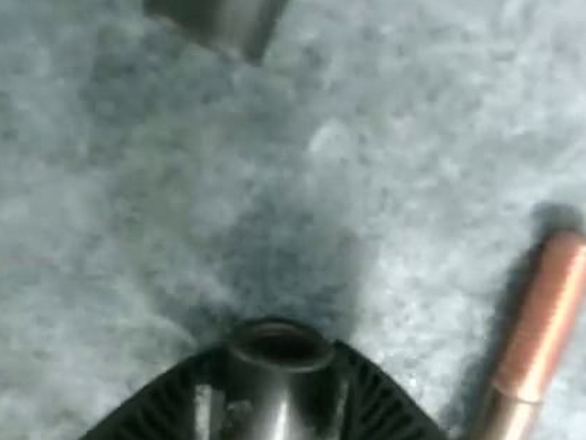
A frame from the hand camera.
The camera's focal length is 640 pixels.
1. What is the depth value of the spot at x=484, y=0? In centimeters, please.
Approximately 10.8 cm.
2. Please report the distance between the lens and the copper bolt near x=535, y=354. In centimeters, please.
Approximately 11.8 cm.
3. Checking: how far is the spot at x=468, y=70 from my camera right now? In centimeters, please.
Approximately 11.1 cm.
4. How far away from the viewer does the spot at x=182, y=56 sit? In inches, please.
Approximately 4.4 in.
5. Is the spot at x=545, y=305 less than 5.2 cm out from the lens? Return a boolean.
False
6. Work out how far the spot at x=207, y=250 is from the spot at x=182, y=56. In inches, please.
Approximately 1.4 in.
